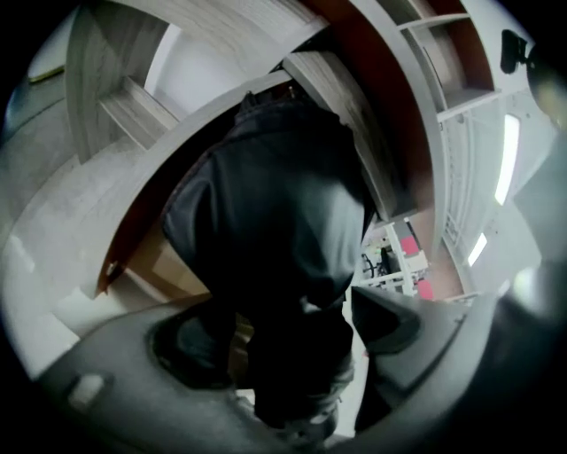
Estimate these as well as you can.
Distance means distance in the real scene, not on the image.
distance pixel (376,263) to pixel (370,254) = 0.24 meters
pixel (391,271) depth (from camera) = 2.04 meters
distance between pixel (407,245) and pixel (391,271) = 0.64 meters
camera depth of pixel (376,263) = 2.53 meters
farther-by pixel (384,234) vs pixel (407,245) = 0.73 meters
